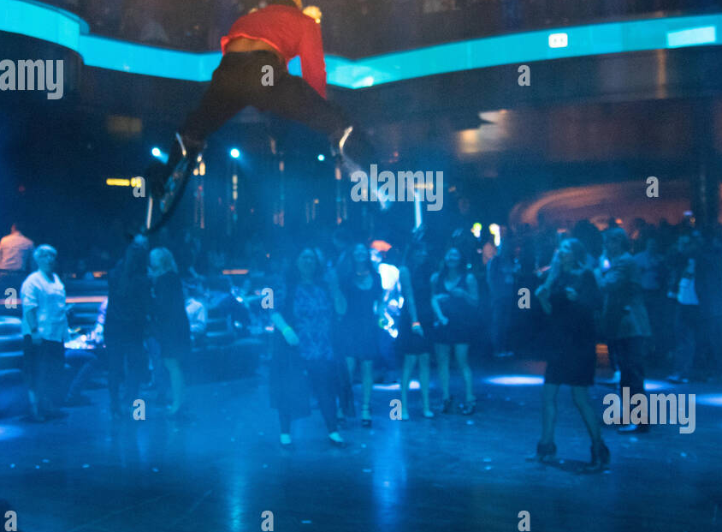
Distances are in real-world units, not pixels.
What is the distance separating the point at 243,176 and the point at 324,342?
1088cm

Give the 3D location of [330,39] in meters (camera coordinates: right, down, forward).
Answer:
(-0.61, -4.55, 15.97)

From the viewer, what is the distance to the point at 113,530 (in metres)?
4.79

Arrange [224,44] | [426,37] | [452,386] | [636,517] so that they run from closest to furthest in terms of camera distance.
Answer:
[636,517] → [224,44] → [452,386] → [426,37]

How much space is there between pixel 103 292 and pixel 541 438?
6734 millimetres

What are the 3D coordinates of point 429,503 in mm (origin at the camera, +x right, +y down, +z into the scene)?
(439, 1495, 5121)

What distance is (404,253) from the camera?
8030mm

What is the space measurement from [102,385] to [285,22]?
6.17 metres

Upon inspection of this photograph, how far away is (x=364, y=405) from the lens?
7565 mm

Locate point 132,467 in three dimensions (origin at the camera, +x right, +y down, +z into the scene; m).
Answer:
(-1.72, 1.51, 6.20)

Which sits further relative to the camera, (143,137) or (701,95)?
(143,137)

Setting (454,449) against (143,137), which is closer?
(454,449)

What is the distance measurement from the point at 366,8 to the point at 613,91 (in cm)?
551

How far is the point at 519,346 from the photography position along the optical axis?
12.1 m

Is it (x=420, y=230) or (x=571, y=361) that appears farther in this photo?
(x=420, y=230)

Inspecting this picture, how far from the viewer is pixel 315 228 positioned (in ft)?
52.9

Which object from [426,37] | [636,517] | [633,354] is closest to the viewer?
[636,517]

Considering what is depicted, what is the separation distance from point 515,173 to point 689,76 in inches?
168

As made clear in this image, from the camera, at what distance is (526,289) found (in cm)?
1121

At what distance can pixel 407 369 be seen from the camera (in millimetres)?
7680

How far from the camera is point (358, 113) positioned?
54.6 ft

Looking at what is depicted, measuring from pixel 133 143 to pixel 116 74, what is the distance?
1.32m

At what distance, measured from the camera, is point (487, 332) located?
10.2 m
